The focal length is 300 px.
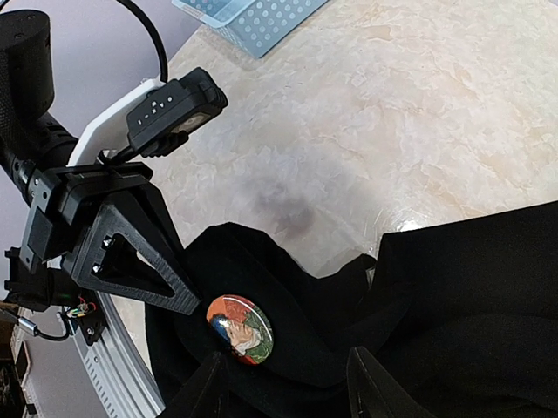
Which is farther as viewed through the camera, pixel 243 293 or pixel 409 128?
pixel 409 128

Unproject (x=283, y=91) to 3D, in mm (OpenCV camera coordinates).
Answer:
(3, -141, 334)

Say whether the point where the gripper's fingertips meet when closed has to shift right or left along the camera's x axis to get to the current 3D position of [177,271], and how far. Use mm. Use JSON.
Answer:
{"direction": "left", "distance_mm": 59}

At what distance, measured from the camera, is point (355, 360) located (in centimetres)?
8.1

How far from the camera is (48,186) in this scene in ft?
0.38

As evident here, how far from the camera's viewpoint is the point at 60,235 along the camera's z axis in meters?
0.13

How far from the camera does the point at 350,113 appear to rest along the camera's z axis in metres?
0.29

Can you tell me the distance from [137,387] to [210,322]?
0.28 meters

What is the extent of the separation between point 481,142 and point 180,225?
33.9cm

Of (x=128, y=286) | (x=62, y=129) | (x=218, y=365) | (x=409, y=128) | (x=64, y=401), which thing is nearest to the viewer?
(x=218, y=365)

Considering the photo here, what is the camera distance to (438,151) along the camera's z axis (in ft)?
0.79

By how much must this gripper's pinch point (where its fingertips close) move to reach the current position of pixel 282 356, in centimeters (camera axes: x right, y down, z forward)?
(-0.1, 3.2, 6.3)

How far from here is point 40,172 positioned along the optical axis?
0.473 ft

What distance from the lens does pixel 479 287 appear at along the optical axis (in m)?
0.19

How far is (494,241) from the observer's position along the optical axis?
19.9 cm

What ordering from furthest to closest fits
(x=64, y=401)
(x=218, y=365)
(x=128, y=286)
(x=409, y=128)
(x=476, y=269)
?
1. (x=64, y=401)
2. (x=409, y=128)
3. (x=476, y=269)
4. (x=128, y=286)
5. (x=218, y=365)

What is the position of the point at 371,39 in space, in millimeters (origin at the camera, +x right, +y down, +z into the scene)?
(106, -200, 300)

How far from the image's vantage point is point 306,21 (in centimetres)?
35.2

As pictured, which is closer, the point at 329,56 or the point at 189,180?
the point at 329,56

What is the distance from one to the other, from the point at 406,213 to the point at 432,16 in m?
0.25

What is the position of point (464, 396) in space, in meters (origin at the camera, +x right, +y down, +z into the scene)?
(0.142, 0.146, 0.168)

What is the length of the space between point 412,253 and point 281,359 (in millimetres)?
139

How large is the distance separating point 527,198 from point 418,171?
10.4 centimetres

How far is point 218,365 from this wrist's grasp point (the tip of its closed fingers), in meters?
0.02

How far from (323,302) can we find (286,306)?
8.9cm

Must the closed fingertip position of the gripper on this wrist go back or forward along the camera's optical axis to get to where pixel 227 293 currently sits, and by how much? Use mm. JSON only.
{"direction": "forward", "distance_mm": 72}

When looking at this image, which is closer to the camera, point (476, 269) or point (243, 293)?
point (243, 293)
